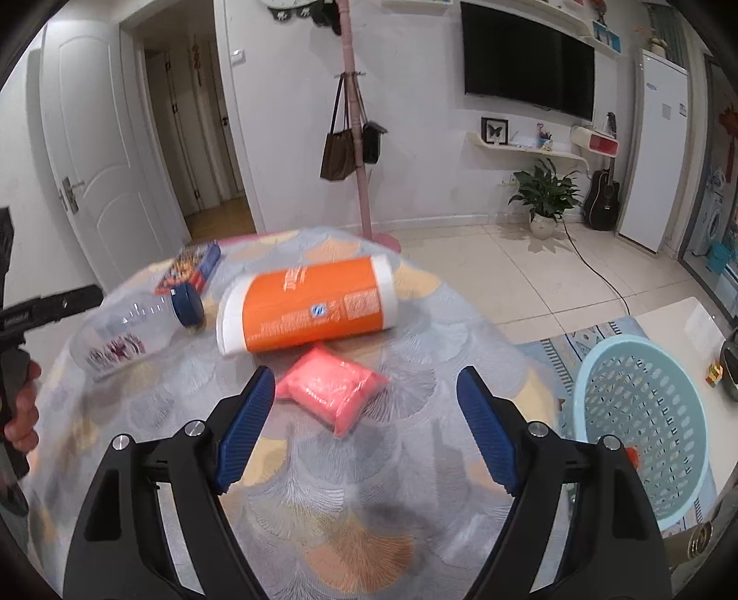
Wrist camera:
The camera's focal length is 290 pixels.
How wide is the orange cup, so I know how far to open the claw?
2.0 inches
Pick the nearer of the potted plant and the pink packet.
the pink packet
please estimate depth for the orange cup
6.6 inches
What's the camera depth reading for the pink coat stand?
47.3 inches
